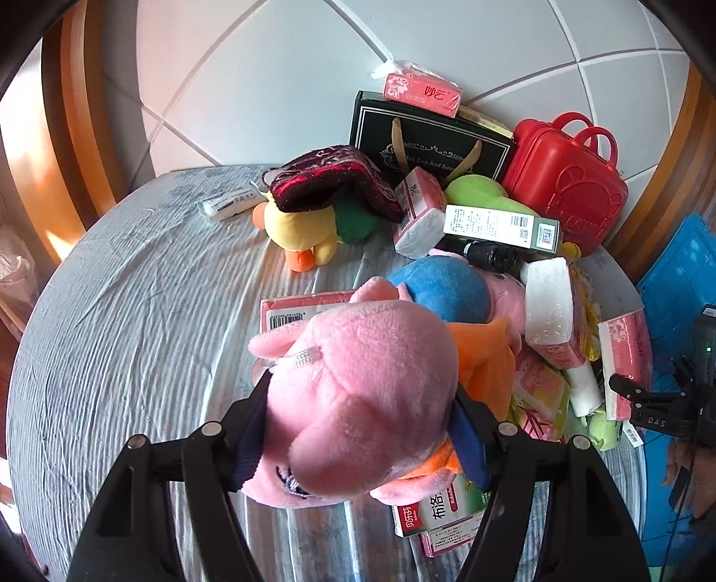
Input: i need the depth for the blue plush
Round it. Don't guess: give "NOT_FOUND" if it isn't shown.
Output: around 10 inches
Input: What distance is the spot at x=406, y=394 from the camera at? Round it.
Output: around 3 inches
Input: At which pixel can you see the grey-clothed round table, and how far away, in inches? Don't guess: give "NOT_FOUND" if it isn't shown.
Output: x=134, y=336, 10 inches
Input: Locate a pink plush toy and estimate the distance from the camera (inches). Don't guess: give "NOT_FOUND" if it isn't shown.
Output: x=358, y=381, 3 inches
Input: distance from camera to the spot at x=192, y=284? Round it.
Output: around 12 inches
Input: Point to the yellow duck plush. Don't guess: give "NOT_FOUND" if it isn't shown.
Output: x=300, y=224
